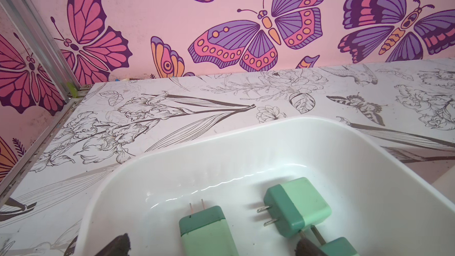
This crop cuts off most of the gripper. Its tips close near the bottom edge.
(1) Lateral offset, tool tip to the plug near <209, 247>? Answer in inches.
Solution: Left 0.1 inches.
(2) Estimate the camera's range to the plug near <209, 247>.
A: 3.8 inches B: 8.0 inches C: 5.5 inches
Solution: C: 5.5 inches
